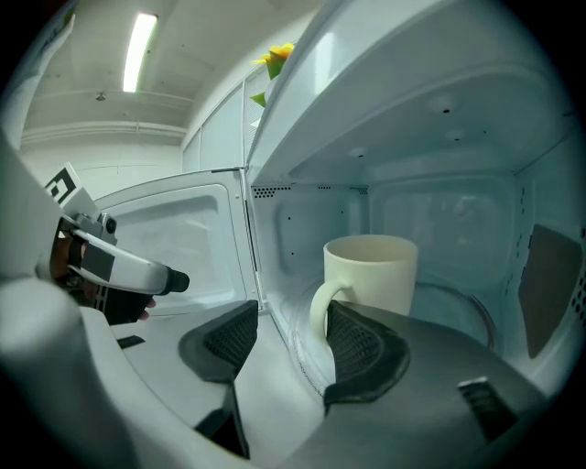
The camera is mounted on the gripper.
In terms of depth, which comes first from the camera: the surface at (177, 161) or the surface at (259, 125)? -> The surface at (259, 125).
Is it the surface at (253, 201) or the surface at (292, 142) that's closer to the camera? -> The surface at (292, 142).
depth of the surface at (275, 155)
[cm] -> Approx. 8.9 centimeters.
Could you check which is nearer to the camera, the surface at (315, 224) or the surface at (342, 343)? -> The surface at (342, 343).
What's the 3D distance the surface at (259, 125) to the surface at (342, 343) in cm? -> Approx. 16.7 centimeters.
